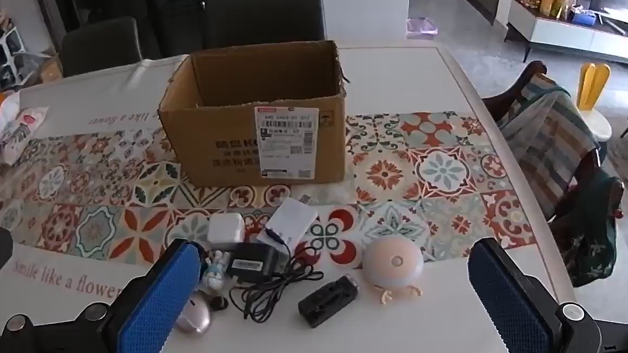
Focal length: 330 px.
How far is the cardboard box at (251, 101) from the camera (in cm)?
48.4
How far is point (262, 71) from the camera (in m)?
0.49
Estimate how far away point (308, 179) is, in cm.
46.0
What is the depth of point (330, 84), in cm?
51.0
